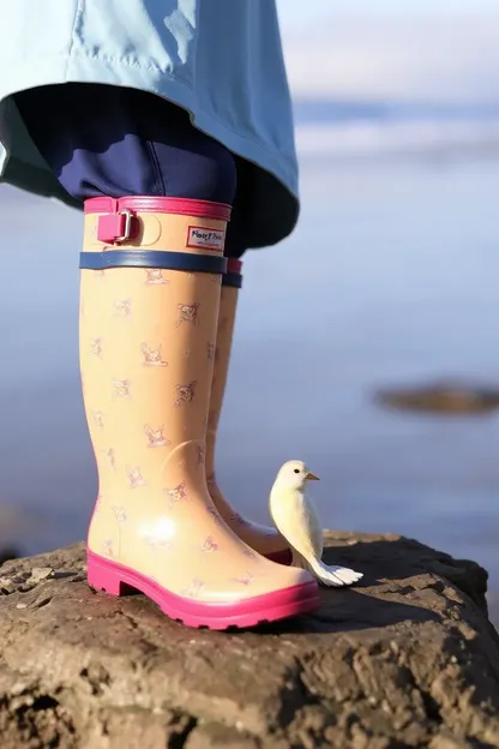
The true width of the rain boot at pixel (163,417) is 0.11 m.
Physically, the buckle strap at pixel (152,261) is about 0.13 m in length.
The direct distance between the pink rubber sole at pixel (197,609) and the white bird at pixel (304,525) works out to 0.18 m.
